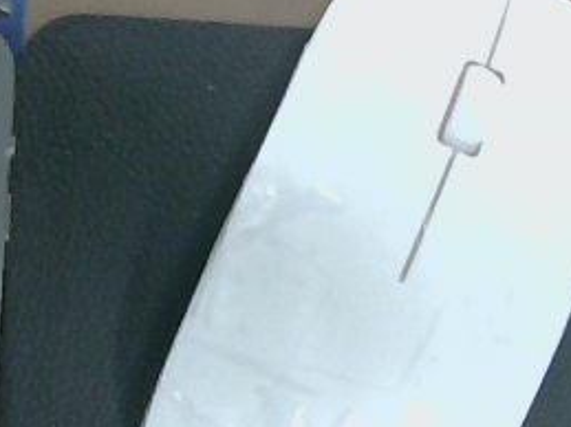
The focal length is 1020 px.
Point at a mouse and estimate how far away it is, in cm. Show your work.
Location: (406, 247)
Endpoints: (233, 211), (557, 350)
Size in pixels = √((557 − 233)² + (350 − 211)²) = 353 px
True size ≈ 6.1 cm
Depth = focal length × true size ÷ size in pixels = 1020 × 6.1 ÷ 353 = 17.6 cm
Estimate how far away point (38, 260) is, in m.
0.180
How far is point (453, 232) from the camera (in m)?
0.175
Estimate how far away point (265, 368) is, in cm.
17.3
